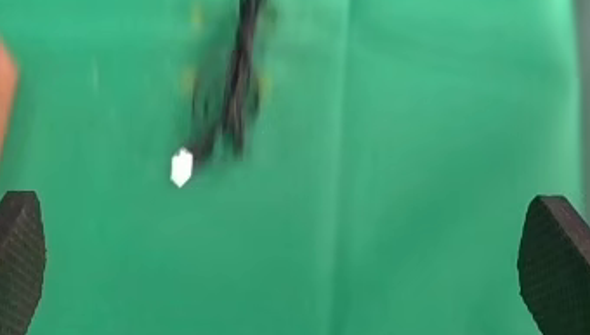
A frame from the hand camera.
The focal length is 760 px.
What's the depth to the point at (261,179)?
The estimated depth of the point at (261,179) from the camera is 48.8 cm.
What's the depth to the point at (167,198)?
The estimated depth of the point at (167,198) from the camera is 48.2 cm.
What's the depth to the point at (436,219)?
The estimated depth of the point at (436,219) from the camera is 47.3 cm.
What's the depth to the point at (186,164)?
The estimated depth of the point at (186,164) from the camera is 49.4 cm.
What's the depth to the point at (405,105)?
The estimated depth of the point at (405,105) from the camera is 51.4 cm.
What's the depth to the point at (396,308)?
The estimated depth of the point at (396,308) from the camera is 44.7 cm.
